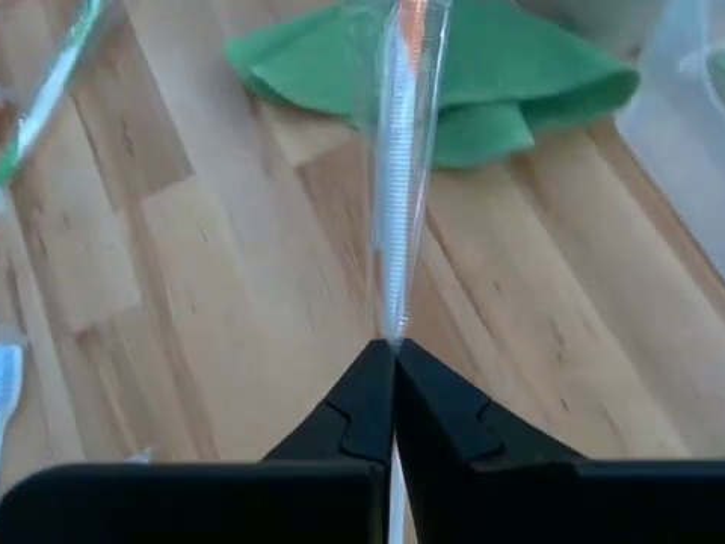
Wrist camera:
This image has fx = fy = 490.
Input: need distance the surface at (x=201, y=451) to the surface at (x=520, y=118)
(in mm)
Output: 195 mm
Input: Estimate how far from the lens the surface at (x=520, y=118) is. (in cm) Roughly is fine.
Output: 21 cm
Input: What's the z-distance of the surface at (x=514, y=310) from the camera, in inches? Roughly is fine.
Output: 8 in
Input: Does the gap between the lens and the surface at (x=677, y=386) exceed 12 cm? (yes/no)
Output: yes
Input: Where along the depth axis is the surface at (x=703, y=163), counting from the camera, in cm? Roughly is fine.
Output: 23 cm
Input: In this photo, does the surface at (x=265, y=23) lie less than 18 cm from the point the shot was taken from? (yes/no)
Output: no
